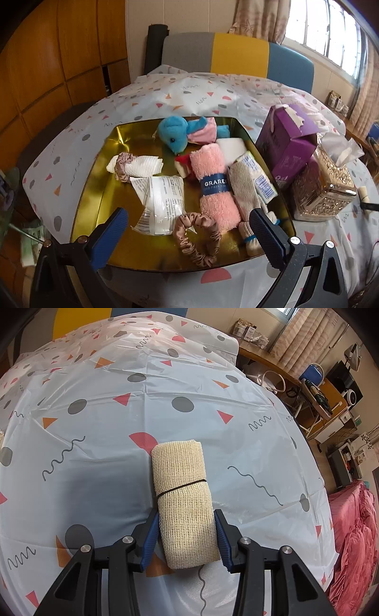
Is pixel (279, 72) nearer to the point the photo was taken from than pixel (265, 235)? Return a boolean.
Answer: false
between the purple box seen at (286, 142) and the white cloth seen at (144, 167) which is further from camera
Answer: the white cloth
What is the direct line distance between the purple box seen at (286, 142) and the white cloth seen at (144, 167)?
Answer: around 0.219 m
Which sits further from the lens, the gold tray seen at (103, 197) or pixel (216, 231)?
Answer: the gold tray seen at (103, 197)
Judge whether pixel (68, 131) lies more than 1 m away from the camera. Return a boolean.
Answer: false
